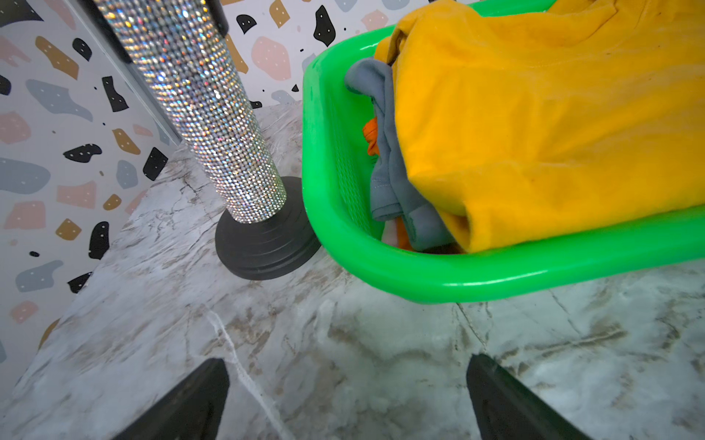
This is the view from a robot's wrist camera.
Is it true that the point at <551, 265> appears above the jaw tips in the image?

yes

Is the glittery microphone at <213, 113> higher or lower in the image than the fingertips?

higher

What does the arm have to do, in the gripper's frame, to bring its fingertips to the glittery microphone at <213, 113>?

61 millimetres to the left, 80 millimetres up, 59 millimetres forward

